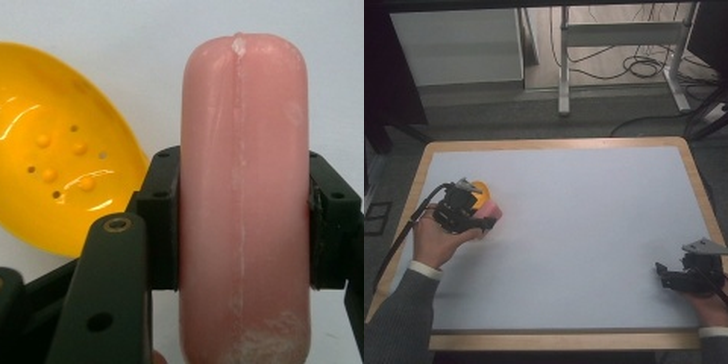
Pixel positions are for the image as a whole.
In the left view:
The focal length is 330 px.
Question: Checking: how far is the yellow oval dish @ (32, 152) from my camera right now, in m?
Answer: 0.19 metres

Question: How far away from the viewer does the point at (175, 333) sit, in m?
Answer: 0.18 metres

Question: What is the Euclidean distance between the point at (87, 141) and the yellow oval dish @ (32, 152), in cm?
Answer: 3 centimetres

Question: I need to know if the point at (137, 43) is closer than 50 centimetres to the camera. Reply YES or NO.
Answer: YES

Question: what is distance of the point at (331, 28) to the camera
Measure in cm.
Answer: 23 centimetres

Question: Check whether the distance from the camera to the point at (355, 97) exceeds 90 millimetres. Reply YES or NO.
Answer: YES

